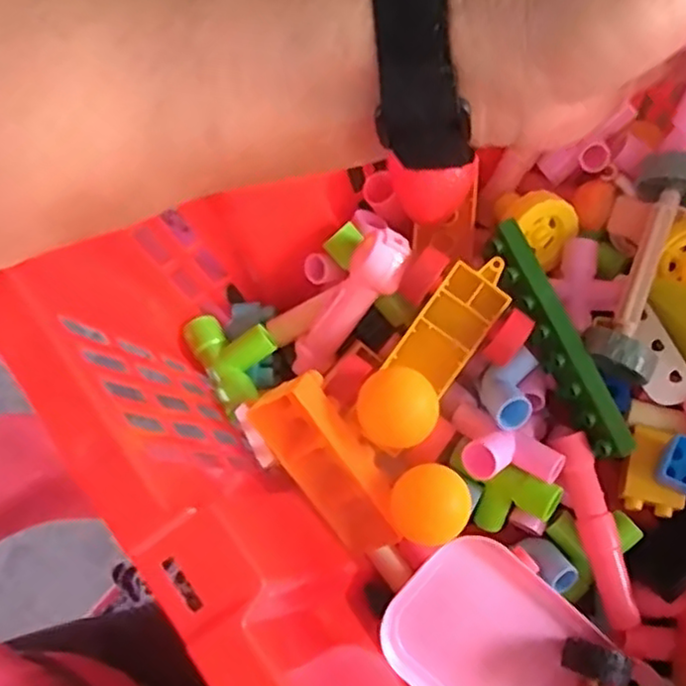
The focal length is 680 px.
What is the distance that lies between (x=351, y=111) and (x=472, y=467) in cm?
17.0

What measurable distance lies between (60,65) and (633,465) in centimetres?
29.5

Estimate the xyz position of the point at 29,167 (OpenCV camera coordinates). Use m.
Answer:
(-0.083, -0.047, 0.206)

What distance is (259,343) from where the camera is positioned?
1.174 feet

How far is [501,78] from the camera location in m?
0.203

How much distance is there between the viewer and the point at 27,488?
14.45 inches

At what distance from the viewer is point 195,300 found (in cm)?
36.7

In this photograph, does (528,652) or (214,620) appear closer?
(214,620)

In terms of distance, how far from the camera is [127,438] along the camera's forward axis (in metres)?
0.235

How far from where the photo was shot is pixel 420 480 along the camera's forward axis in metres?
0.307

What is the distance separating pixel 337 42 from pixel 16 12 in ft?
0.279

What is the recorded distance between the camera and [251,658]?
20.4 centimetres

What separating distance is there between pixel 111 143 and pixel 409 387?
0.507ft

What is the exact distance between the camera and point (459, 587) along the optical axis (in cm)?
30.6

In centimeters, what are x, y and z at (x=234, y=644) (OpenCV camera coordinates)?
(-3.1, 9.1, 20.5)

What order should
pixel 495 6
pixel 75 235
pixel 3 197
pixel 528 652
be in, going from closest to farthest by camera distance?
pixel 495 6 → pixel 3 197 → pixel 75 235 → pixel 528 652

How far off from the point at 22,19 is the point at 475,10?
0.396ft

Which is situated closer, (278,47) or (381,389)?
(278,47)

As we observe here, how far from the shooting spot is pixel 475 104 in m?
0.208

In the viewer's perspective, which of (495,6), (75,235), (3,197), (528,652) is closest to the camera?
(495,6)

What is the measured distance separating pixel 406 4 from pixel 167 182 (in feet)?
0.288

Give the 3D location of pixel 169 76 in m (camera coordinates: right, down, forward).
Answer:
(-0.046, -0.073, 0.205)

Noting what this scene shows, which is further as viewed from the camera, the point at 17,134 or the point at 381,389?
the point at 381,389
